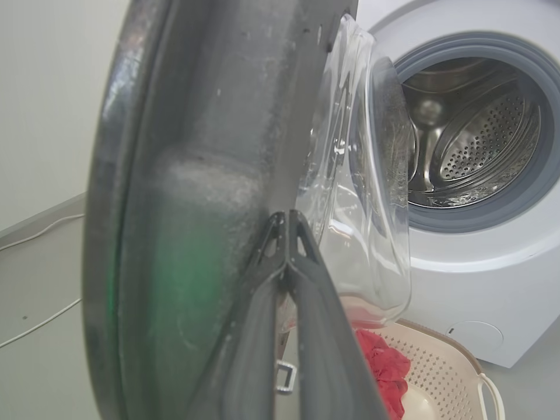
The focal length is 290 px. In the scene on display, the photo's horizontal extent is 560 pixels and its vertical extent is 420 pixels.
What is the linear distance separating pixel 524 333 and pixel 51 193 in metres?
1.296

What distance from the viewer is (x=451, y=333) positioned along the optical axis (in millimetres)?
635

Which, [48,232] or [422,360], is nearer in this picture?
[422,360]

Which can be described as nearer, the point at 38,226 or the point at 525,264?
the point at 525,264

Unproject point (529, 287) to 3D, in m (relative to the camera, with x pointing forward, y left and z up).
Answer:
(0.520, -0.478, -0.151)

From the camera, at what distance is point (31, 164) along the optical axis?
31.92 inches

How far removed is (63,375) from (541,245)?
944 mm

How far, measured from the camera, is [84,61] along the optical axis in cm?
84.0

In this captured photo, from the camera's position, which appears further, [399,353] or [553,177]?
[399,353]

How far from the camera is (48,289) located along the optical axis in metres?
0.758

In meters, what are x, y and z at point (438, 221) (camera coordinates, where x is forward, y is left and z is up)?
(0.546, -0.309, -0.024)

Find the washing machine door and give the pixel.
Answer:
(185, 175)

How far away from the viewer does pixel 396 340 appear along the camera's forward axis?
0.588 metres

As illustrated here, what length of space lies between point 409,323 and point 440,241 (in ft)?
0.577

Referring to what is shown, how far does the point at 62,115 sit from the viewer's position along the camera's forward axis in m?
0.841

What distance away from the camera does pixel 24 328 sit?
0.658 meters

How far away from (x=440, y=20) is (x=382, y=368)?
2.007 feet

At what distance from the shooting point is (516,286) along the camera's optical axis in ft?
1.729
